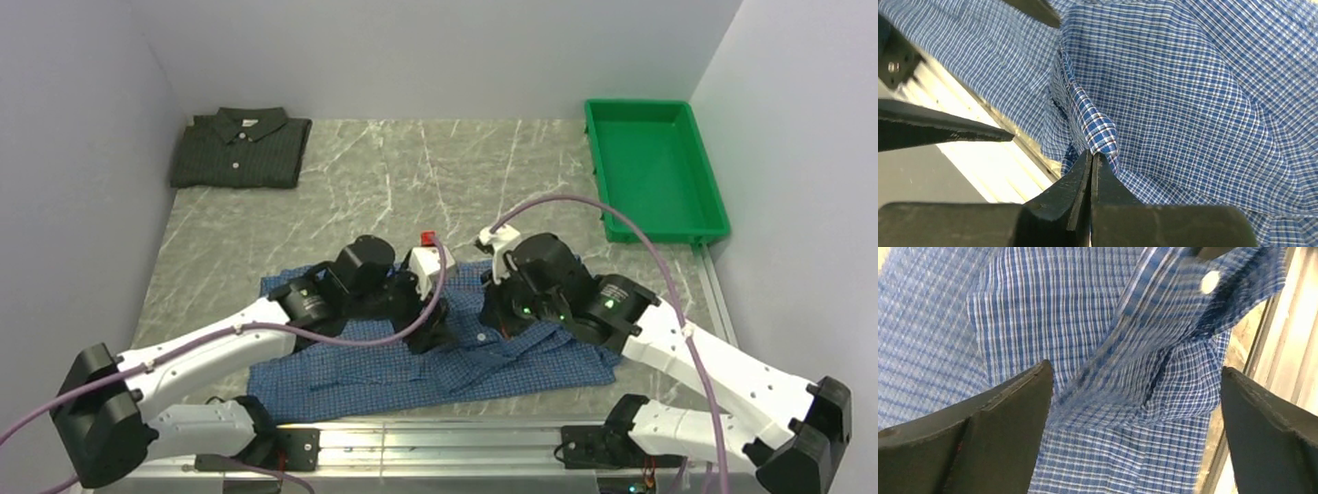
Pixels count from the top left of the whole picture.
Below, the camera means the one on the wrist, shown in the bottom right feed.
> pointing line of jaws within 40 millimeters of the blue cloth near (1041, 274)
nope
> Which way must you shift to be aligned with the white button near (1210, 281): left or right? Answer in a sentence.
Aligning the TCP with the white button near (1210, 281) requires a shift to the right.
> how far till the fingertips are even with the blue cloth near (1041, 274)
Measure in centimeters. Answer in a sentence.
Along the tool axis, the blue cloth near (1041, 274) sits beyond the tool tip by 10.5 centimeters.
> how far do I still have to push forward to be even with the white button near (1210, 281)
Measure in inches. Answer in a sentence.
The fingertips would come level with the white button near (1210, 281) after a forward move of 2.0 inches.
